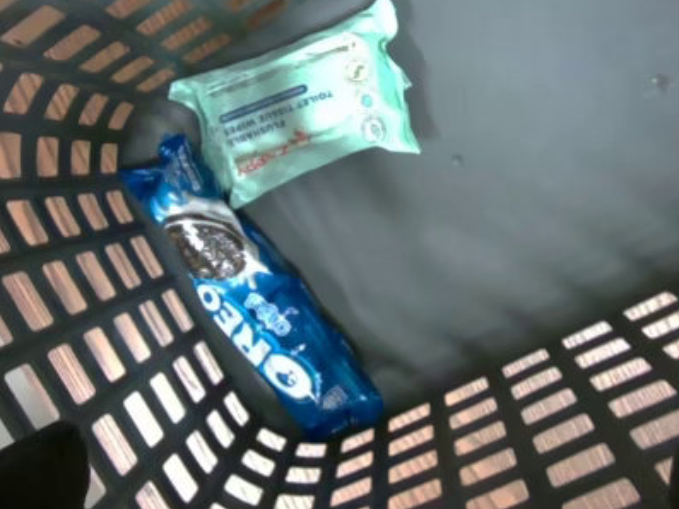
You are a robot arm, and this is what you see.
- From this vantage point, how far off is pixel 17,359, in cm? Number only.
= 22.0
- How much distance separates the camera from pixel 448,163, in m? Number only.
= 0.314
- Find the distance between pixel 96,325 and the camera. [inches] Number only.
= 10.4
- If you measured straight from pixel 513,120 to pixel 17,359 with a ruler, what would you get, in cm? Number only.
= 26.4
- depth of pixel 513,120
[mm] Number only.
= 305
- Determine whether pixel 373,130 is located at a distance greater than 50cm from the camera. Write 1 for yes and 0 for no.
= 0
